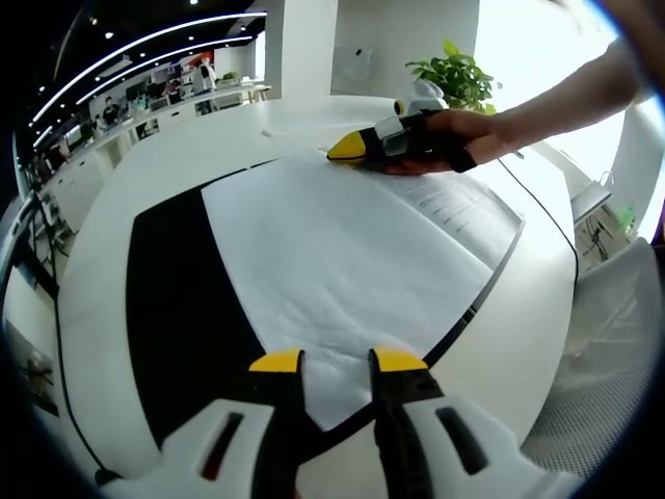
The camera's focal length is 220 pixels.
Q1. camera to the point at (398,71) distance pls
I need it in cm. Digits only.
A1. 201.9

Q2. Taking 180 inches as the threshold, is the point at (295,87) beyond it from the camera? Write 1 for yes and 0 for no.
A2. 0

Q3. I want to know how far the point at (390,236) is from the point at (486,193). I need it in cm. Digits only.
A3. 20.8

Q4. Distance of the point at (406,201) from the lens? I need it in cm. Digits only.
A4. 22.8

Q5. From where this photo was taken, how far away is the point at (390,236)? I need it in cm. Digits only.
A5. 19.1

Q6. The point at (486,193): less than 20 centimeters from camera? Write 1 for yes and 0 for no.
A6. 0

